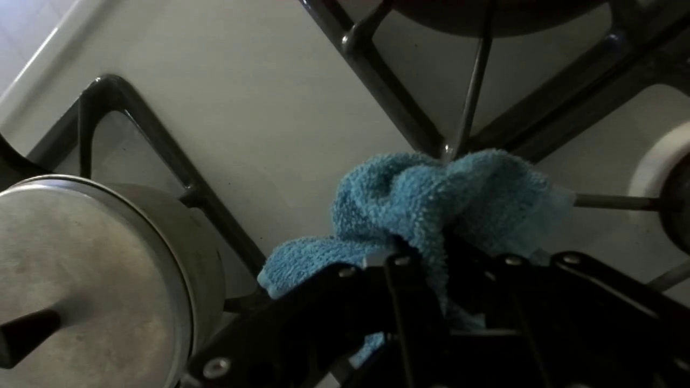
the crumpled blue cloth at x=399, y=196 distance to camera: 143 millimetres.
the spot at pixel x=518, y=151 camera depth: 258 millimetres.
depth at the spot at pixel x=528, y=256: 150 millimetres.
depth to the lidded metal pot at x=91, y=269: 218 millimetres.
